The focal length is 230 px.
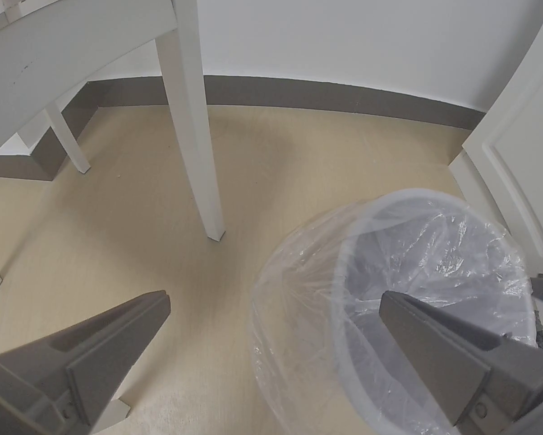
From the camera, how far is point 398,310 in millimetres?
85

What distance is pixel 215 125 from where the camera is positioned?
0.56 meters

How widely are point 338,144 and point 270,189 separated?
0.24m

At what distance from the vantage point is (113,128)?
1.716 ft

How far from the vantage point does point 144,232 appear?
0.41 meters

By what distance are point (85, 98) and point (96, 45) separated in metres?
0.65

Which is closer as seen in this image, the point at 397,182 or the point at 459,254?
the point at 459,254

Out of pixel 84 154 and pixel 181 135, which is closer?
pixel 181 135

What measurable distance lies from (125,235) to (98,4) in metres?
0.42

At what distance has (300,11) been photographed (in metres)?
0.39

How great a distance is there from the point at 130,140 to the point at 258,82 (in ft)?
1.20

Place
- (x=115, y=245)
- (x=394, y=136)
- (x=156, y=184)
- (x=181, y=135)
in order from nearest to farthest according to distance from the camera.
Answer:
(x=181, y=135), (x=115, y=245), (x=156, y=184), (x=394, y=136)

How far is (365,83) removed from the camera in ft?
1.83

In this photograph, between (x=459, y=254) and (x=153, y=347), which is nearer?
(x=459, y=254)

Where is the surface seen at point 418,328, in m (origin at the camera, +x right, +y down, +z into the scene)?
(0.051, 0.041, 0.071)

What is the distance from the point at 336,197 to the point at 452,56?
1.822ft

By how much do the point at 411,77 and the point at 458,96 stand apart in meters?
0.23

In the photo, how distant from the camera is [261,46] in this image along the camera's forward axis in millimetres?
464

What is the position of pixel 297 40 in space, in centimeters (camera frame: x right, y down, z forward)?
(6.3, -41.7, 45.3)

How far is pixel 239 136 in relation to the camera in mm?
551

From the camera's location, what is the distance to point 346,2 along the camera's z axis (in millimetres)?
365

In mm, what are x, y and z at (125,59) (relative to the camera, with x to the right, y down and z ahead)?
(-385, -394, 453)

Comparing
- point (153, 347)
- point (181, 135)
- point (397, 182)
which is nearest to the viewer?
point (181, 135)
